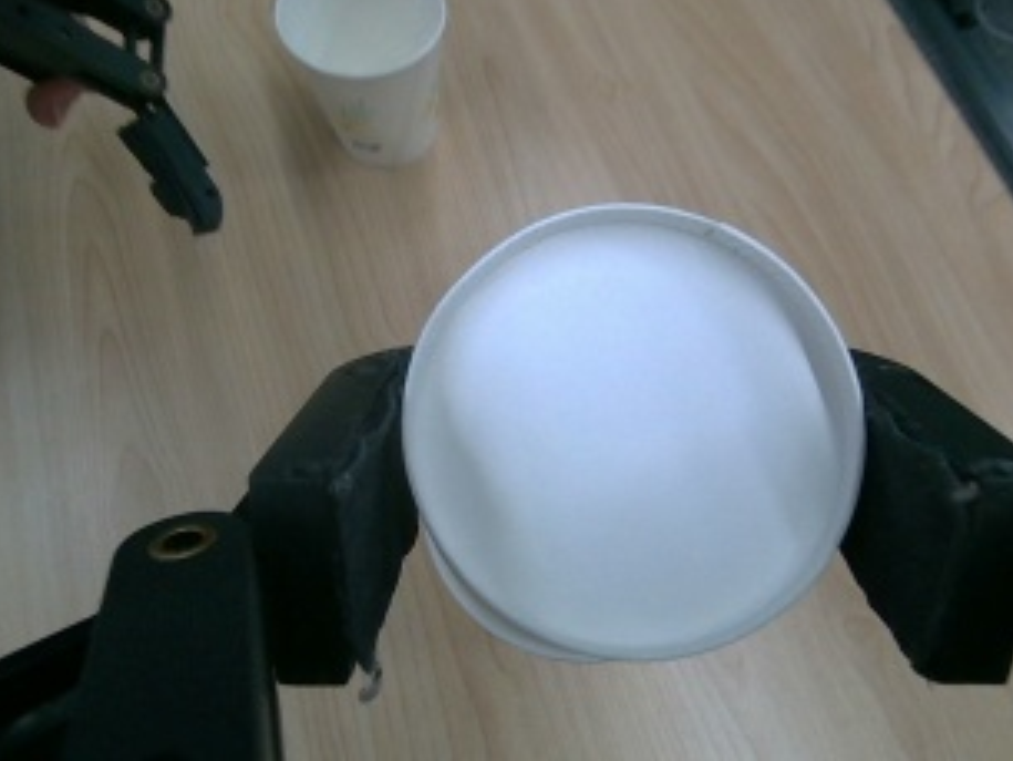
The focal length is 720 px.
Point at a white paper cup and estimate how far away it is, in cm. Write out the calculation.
Position in the image: (632, 430)
Edge pixels: (403, 433), (861, 433)
Size in the image = 861 - 403 = 458 px
Physical size ≈ 5.3 cm
Distance from the camera = focal length × physical size / size in the image = 720 × 5.3 / 458 = 8.3 cm
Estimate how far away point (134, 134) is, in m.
0.225
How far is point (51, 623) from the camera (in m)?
0.299
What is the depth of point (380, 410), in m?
0.082
